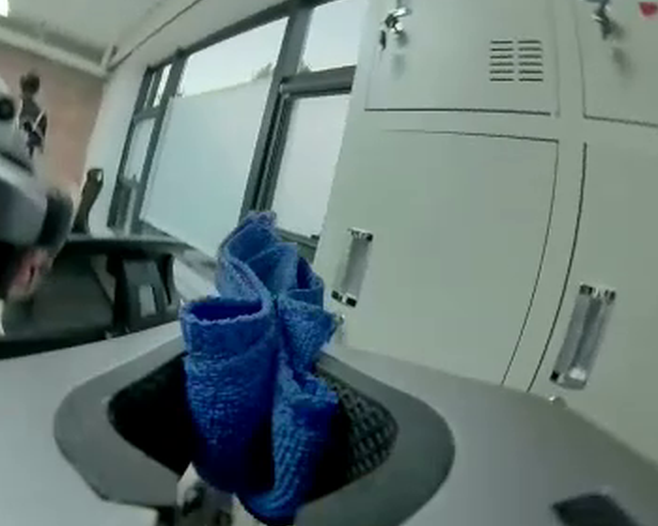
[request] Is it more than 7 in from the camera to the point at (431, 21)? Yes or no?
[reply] Yes
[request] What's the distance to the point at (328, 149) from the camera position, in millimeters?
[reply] 1288 mm
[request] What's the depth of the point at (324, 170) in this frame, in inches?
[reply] 51.7 in
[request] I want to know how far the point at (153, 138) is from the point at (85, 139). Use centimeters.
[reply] 175.8 cm
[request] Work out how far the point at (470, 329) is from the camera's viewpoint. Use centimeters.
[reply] 33.8 cm
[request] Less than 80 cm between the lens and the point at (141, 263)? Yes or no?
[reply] Yes
